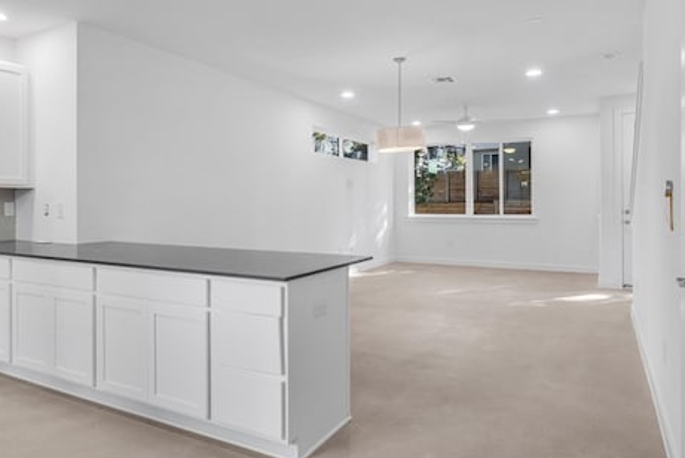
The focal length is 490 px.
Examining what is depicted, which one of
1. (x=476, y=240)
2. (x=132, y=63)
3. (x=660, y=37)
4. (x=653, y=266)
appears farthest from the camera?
(x=476, y=240)

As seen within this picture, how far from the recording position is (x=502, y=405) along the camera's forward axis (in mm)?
3133

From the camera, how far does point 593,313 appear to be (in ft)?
18.5

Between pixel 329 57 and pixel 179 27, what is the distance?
153 cm

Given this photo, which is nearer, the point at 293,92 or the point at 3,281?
the point at 3,281

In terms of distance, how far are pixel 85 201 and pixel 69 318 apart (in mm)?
1200

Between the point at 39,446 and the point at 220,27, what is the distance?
3.22 meters

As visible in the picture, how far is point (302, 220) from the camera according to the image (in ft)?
22.7

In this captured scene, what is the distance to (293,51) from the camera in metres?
4.73

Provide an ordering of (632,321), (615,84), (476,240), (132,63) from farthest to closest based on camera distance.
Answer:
(476,240) > (615,84) > (632,321) > (132,63)

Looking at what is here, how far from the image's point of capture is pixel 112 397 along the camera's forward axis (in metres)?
3.08

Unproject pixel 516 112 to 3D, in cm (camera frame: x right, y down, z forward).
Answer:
(290, -196, 815)

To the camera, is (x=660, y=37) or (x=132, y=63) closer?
(x=660, y=37)

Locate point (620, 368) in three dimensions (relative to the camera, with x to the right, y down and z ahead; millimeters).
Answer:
(2098, 1040, 3816)

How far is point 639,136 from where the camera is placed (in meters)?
4.46

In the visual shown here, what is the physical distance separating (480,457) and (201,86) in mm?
4242

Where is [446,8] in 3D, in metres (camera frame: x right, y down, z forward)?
(0.79, -1.69, 3.68)

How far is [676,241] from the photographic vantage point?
7.41 ft

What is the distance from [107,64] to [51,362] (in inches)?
95.4

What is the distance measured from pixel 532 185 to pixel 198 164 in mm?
6351

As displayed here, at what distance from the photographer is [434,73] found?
220 inches

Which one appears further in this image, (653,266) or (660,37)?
(653,266)

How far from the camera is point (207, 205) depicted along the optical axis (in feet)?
17.1
